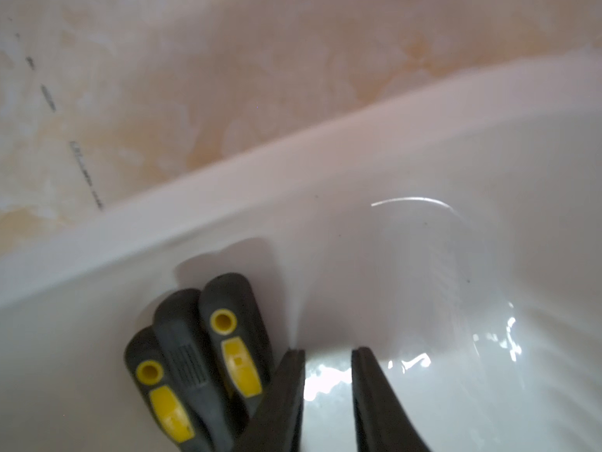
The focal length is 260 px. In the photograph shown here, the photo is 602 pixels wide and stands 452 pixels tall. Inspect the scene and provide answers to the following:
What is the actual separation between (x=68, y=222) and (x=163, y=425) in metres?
0.077

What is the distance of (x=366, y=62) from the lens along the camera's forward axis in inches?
3.41

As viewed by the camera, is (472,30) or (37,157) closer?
(472,30)

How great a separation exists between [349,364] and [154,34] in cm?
13.0

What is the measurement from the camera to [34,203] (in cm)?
10.6

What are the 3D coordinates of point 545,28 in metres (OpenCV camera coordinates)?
(0.081, -0.061, 0.079)

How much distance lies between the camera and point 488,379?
9.4 cm

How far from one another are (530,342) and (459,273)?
0.121ft

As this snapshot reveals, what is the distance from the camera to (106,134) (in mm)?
99

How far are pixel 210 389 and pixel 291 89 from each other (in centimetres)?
10.0

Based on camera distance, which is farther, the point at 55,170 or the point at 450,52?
the point at 55,170

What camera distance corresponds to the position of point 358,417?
0.081 meters

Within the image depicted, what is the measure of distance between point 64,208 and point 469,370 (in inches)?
6.37

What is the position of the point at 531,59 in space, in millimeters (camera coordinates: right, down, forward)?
(78, -52, 80)

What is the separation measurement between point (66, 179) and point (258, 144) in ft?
0.237

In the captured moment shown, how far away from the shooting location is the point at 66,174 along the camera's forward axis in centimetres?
10.3

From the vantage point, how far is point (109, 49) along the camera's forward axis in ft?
0.313

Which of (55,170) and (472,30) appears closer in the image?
(472,30)

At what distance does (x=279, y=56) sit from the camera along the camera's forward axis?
0.089 metres

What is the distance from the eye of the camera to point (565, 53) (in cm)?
7.9

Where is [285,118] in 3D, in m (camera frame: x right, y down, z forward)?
(-0.005, -0.035, 0.092)
